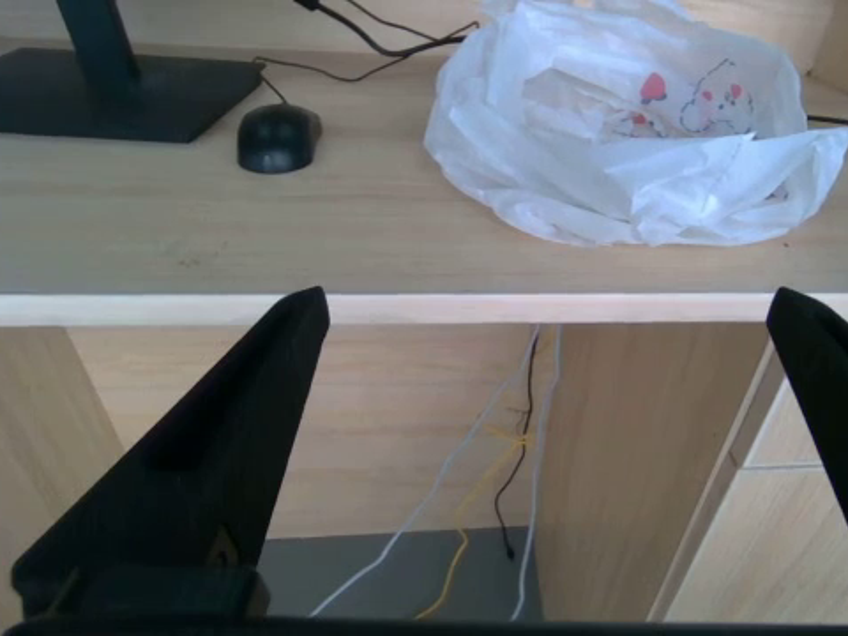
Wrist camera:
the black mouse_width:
5.4 centimetres.
